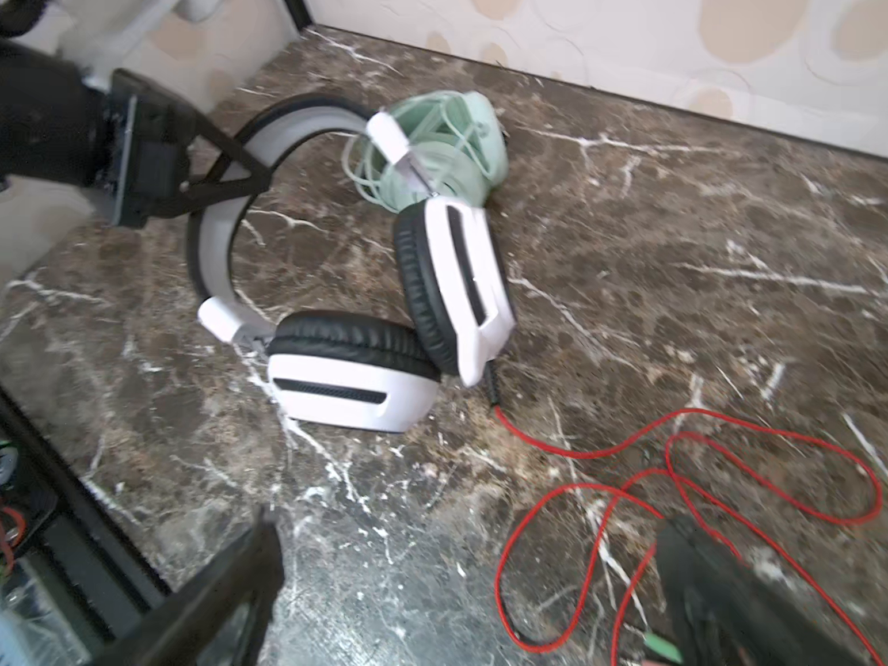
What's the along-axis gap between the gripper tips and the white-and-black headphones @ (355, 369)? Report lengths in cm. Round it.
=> Estimated 10 centimeters.
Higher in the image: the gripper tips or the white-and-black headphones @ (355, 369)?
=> The white-and-black headphones @ (355, 369) is higher in the image.
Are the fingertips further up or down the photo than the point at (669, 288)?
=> In the photo, the fingertips appear further down.
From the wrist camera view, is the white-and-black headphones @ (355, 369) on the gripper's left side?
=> yes
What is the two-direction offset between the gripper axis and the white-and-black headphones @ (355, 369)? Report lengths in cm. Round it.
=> Go 5 centimeters left and 2 centimeters down.
